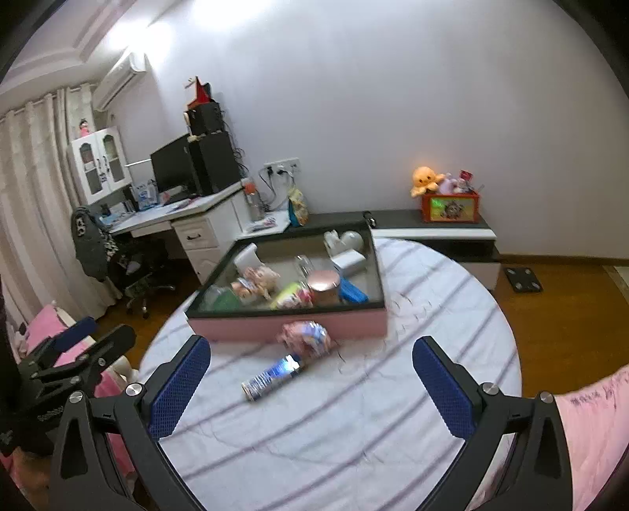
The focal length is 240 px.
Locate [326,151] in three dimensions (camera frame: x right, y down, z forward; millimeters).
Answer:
(104, -706, 1334)

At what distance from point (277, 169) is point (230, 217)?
43.4 centimetres

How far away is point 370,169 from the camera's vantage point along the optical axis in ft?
4.329

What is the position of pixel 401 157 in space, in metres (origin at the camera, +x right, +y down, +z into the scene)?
(0.533, -0.645, 1.223)

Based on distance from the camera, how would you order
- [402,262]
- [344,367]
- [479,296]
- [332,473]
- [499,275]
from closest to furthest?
1. [332,473]
2. [344,367]
3. [479,296]
4. [402,262]
5. [499,275]

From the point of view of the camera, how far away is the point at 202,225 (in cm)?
122.4

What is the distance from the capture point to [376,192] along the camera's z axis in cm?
138.6

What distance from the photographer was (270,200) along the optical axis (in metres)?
1.611

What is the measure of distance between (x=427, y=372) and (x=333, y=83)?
1480 millimetres

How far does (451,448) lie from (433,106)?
1464 mm

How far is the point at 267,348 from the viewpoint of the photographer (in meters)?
0.310

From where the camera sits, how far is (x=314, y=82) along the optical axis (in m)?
1.093

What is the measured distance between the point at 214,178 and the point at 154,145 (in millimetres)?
1018

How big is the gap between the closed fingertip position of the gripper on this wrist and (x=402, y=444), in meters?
0.152

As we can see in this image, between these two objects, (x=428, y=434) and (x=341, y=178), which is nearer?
(x=428, y=434)

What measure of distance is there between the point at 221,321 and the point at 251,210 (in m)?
1.356

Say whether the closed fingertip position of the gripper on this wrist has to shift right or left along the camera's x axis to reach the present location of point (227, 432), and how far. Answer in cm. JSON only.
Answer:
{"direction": "left", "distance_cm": 9.0}

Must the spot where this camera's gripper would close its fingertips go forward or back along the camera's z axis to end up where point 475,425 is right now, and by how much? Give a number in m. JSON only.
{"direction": "back", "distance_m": 0.078}

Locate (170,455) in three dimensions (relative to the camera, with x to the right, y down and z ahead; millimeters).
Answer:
(-156, 209, 177)

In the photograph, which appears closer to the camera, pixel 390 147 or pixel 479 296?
pixel 479 296

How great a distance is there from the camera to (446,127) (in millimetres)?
1028

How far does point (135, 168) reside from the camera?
5.970ft

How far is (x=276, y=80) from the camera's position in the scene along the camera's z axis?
1131mm

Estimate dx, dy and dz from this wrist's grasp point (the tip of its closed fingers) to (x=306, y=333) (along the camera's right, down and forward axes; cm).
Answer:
(-0.5, 3.4, 13.2)

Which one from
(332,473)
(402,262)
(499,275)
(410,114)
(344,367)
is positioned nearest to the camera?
(332,473)

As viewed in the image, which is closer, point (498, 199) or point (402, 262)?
point (402, 262)

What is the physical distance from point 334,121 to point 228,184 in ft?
2.476
